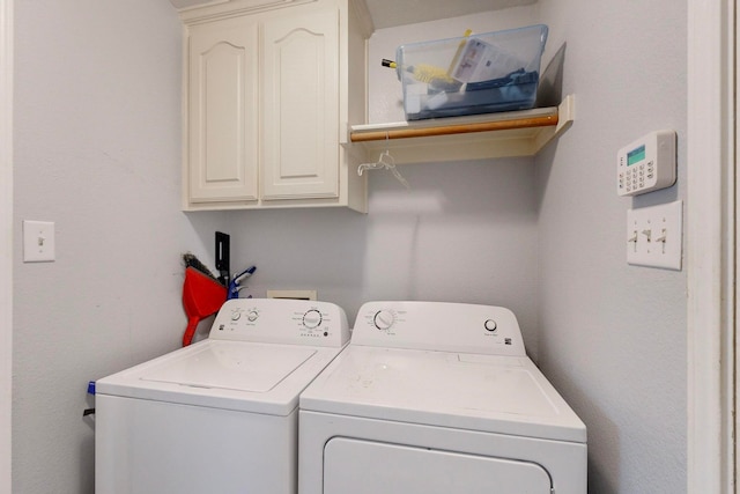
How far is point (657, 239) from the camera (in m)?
0.583
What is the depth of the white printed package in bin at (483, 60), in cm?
107.8
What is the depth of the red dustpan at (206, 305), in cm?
153.4
